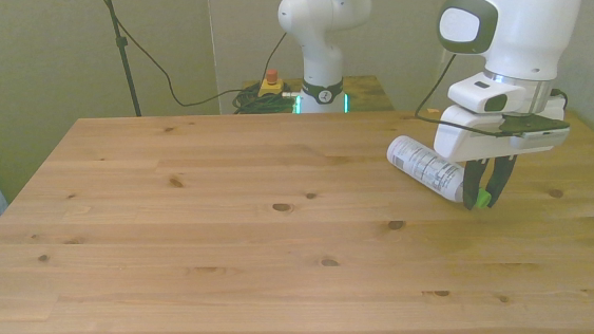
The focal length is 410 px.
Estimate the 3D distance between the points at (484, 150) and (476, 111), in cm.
8.0
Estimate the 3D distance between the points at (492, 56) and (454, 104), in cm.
7.8
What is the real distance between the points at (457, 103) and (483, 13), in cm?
12.1
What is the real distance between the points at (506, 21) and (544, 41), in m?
0.051
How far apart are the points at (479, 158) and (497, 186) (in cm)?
7.3
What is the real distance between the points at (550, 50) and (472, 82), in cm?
9.4
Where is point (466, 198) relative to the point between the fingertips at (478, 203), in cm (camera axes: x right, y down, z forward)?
-2.3, -0.9, -0.8
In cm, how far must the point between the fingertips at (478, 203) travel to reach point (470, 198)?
2.9
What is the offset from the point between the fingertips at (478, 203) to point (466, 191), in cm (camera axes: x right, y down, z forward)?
-2.4, -2.0, -1.2
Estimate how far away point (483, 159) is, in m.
0.602
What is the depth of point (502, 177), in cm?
62.7
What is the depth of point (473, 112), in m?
0.545
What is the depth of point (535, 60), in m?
0.518
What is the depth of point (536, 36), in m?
0.505
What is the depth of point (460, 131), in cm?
55.3
